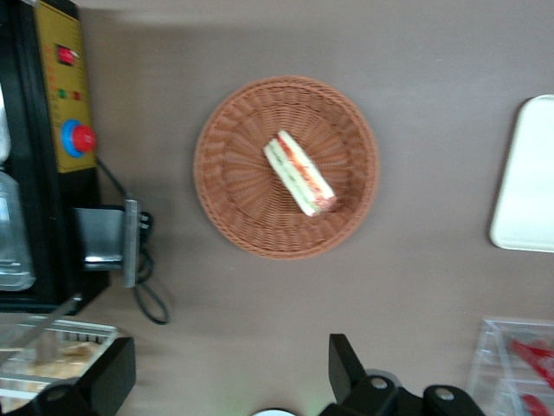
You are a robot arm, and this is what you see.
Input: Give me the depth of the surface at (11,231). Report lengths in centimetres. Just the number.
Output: 47.5
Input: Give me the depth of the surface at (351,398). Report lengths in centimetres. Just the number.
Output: 9.9
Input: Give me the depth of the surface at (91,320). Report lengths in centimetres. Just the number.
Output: 67.5
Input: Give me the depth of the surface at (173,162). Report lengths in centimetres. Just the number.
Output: 59.4
